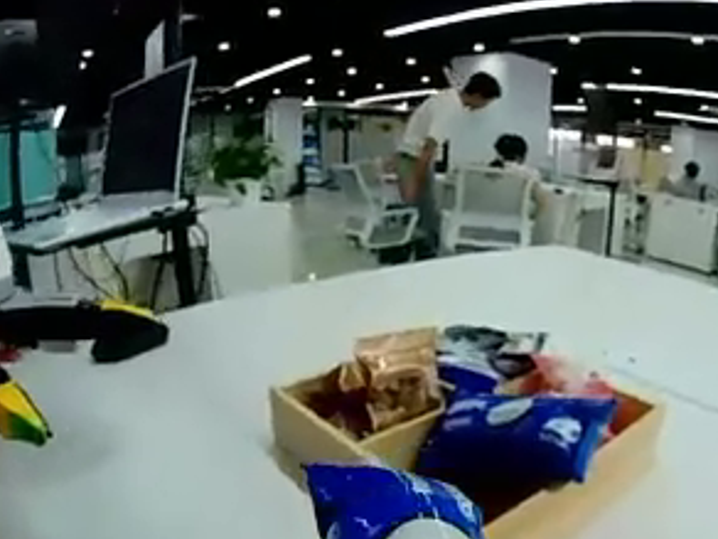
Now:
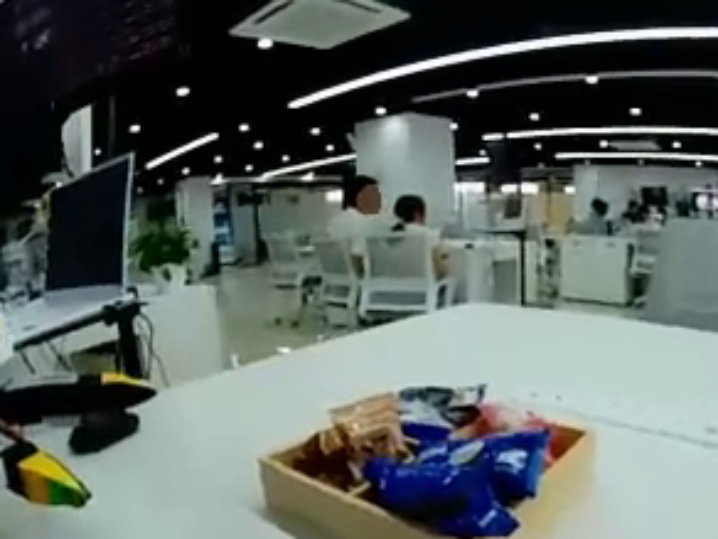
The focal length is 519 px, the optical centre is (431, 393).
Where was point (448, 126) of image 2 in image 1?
[547, 70]
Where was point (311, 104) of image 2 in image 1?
[406, 34]
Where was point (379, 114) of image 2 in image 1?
[477, 51]
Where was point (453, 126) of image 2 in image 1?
[552, 71]
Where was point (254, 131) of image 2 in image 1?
[348, 57]
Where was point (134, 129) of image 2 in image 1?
[222, 47]
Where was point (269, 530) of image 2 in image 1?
[270, 468]
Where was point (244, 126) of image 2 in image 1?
[338, 51]
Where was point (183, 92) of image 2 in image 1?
[274, 13]
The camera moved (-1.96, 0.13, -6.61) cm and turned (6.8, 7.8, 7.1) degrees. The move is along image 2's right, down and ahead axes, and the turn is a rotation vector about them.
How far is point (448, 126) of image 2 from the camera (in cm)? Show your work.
In image 1: (547, 70)
Lens distortion: too large to triangulate
Depth ≈ 529.8 cm
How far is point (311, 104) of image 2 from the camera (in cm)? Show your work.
In image 1: (406, 34)
Lens distortion: too large to triangulate
Depth ≈ 493.9 cm
